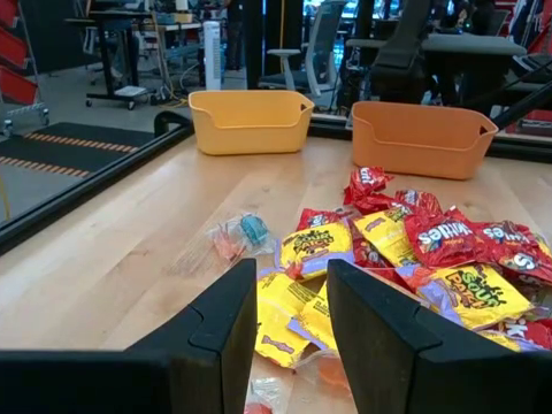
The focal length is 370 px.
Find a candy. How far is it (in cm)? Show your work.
Location: (315, 245)
Opposite edges: (277, 261), (351, 243)
Apparent size = √((351 - 277)² + (261 - 243)²) = 76 px
Real size ≈ 7.1 cm
Depth = focal length · real size / apparent size = 370 · 7.1 / 76 = 34.6 cm
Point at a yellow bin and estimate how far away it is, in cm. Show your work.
Location: (242, 130)
Opposite edges: (193, 123), (308, 123)
Apparent size = 308 - 193 = 115 px
Real size ≈ 18.7 cm
Depth = focal length · real size / apparent size = 370 · 18.7 / 115 = 60.2 cm
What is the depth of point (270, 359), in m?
0.256
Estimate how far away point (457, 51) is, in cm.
104.4
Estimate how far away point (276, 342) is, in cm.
26.4
